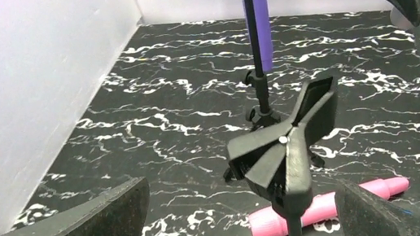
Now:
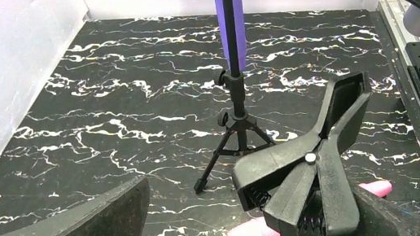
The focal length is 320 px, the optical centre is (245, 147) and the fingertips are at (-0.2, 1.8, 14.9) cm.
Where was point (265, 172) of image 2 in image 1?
[248, 149]
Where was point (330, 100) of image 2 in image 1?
[303, 97]
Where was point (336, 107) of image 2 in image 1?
[309, 102]
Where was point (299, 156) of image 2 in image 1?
[274, 138]
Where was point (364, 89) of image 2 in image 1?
[330, 89]
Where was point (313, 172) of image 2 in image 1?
[284, 151]
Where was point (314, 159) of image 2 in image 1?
[286, 141]
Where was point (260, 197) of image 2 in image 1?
[246, 168]
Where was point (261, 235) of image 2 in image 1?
[278, 220]
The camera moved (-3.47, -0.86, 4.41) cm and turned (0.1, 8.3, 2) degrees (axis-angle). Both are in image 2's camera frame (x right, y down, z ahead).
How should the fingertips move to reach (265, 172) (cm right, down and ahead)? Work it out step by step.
Same point in image 1: (248, 149)
Lens distortion: small
Without the rotation = (248, 149) rotated by (-0.1, -8.3, -2) degrees = (201, 150)
Shift in x = 201 - 265 = -64 px
Pixels from centre = 201 - 245 = -44 px
Depth = (focal length · move right - pixels from centre · move ahead) / shift = (320 · (-3.47) - (-44) · 4.41) / (-64) = (-1110.4 - (-194.04)) / (-64) = -916.36 / (-64) = 14.3 cm
Right of the camera = (x - centre x) · depth / focal length = (265 - 245) · 14.3 / 320 = 0.9 cm
Down from the camera = (y - centre y) · depth / focal length = (172 - 147) · 14.3 / 320 = 1.1 cm
From the fingertips = (right, down, depth) - fingertips = (0.9, 1.1, 14.3) - (-0.2, 1.8, 14.9) = (1.1, -0.7, -0.6) cm
Between the fingers? yes
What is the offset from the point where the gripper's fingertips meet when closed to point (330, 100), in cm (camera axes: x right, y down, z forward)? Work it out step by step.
Same point in image 1: (303, 97)
Lens distortion: small
Without the rotation = (303, 97) rotated by (-0.1, -8.3, -2) degrees = (254, 97)
Shift in x = 254 - 330 = -76 px
Pixels from centre = 254 - 245 = 9 px
Depth = (focal length · move right - pixels from centre · move ahead) / shift = (320 · (-3.47) - 9 · 4.41) / (-76) = (-1110.4 - 39.69) / (-76) = -1150.09 / (-76) = 15.1 cm
Right of the camera = (x - centre x) · depth / focal length = (330 - 245) · 15.1 / 320 = 4.0 cm
Down from the camera = (y - centre y) · depth / focal length = (100 - 147) · 15.1 / 320 = -2.2 cm
From the fingertips = (right, down, depth) - fingertips = (4.0, -2.2, 15.1) - (-0.2, 1.8, 14.9) = (4.2, -4.0, 0.2) cm
Between the fingers? no
